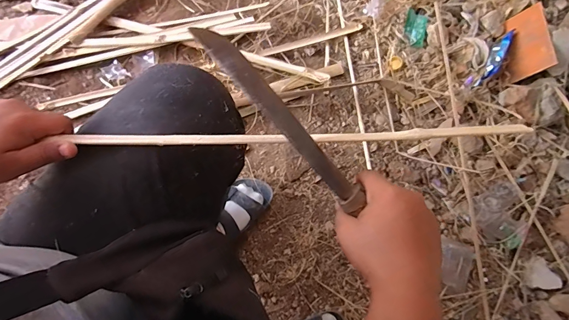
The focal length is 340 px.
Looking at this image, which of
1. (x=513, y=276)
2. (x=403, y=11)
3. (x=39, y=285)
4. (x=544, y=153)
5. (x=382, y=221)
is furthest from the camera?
(x=403, y=11)

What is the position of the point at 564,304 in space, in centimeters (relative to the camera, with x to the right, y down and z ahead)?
(60.2, 31.2, 72.4)

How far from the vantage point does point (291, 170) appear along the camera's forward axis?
822 millimetres

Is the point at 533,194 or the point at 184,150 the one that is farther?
the point at 533,194

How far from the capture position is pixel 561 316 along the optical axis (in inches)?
28.51

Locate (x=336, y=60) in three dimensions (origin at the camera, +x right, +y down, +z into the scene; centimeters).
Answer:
(15.0, -28.6, 96.1)

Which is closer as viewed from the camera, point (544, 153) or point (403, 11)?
point (544, 153)

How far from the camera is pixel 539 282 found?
0.755m

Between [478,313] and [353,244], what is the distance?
62.2cm

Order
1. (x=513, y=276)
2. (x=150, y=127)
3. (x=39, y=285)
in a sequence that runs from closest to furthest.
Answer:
(x=39, y=285)
(x=150, y=127)
(x=513, y=276)

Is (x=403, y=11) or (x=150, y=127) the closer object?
(x=150, y=127)

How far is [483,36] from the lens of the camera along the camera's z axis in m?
0.926

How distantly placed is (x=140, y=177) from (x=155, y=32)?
696 mm

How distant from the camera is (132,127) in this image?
37.9 cm

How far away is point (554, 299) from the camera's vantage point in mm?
735

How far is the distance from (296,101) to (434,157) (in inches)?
15.29

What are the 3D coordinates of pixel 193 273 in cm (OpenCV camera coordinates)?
(-8.6, 10.7, 31.9)

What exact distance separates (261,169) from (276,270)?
239 mm

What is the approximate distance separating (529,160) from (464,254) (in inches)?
12.02

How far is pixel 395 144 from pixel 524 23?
1.569 ft

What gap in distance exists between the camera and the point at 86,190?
368mm

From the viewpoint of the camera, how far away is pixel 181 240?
13.56 inches

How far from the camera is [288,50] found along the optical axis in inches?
37.35
